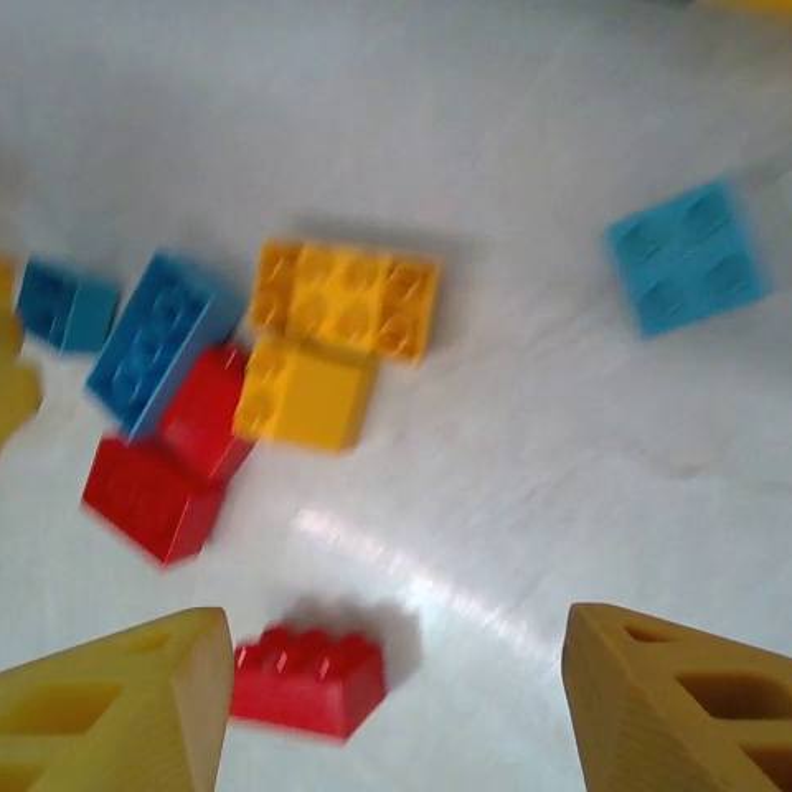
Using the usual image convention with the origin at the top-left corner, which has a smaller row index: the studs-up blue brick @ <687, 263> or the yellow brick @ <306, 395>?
The studs-up blue brick.
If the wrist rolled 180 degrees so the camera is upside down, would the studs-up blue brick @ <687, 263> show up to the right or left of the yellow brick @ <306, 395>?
Left.
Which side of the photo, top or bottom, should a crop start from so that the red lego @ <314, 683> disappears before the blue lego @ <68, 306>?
Bottom.
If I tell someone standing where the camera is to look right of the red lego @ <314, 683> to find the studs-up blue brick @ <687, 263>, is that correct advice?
Yes.
